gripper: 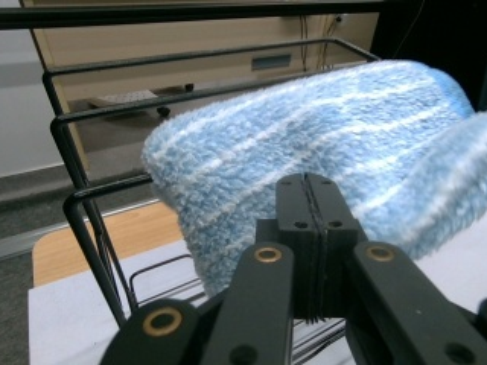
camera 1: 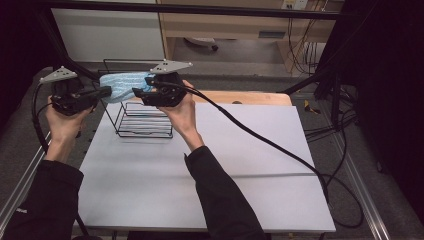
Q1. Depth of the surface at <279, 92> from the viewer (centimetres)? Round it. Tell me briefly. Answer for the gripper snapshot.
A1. 12 cm or so.

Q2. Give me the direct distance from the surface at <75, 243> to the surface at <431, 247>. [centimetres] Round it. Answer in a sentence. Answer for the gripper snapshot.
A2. My estimate is 44 cm.

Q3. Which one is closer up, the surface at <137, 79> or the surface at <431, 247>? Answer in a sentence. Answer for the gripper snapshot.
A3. The surface at <431, 247> is the nearer one.

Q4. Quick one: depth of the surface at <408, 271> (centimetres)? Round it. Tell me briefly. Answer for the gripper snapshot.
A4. Maybe 6 cm.

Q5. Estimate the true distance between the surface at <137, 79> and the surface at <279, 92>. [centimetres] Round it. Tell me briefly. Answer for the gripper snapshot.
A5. roughly 135 cm

